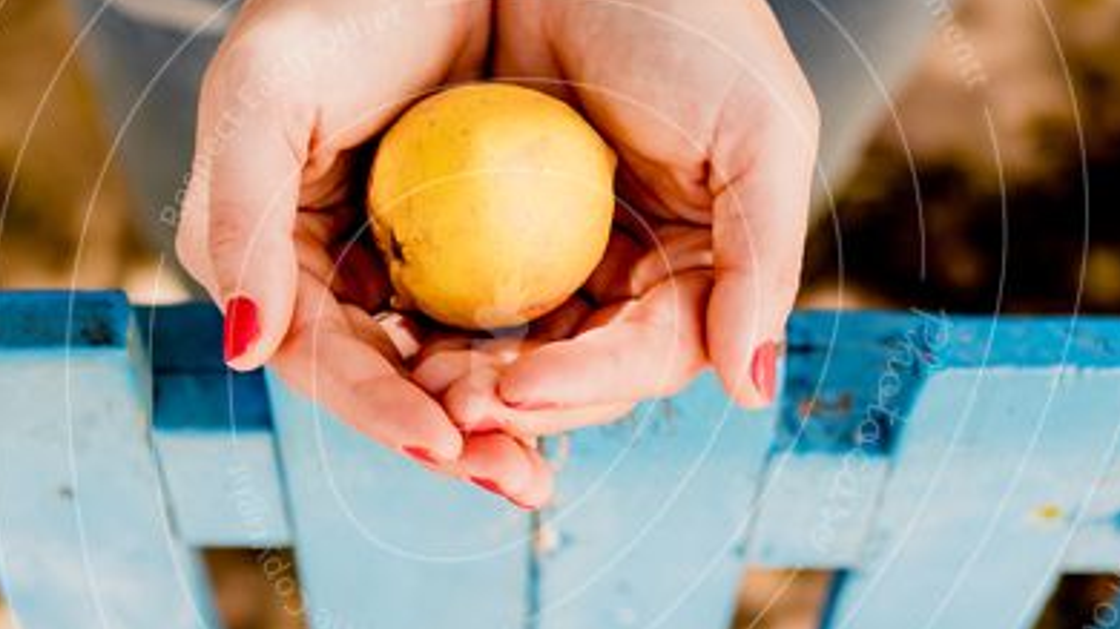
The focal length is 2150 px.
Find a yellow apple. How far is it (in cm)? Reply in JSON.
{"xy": [489, 205], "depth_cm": 55.4}
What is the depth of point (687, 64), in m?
0.565
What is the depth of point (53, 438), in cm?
52.9
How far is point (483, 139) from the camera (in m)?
0.558
